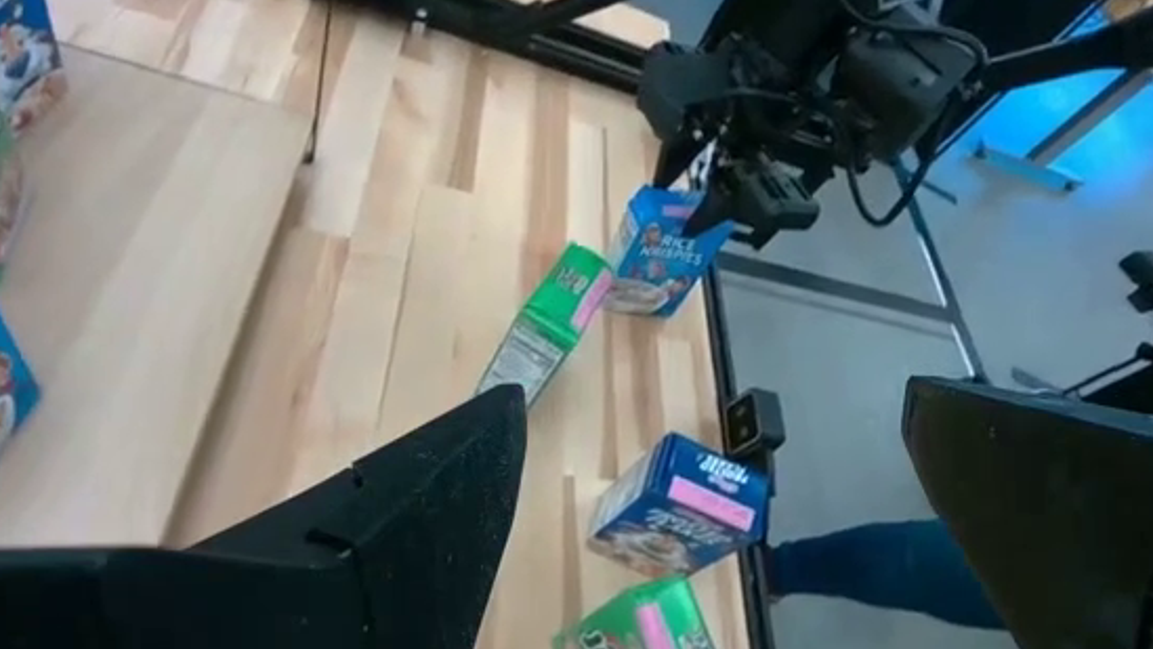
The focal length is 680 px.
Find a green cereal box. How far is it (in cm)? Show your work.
Location: (549, 326)
Edges: (522, 312), (574, 347)
Span in the image = √((574 − 522)² + (347 − 312)²) = 63 px
Physical span ≈ 3.9 cm
Depth = focal length × physical span / span in the image = 680 × 3.9 / 63 = 42.1 cm
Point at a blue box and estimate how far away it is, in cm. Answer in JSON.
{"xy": [679, 511], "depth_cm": 40.9}
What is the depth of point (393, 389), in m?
0.479
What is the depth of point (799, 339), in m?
2.050
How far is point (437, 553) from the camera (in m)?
0.075
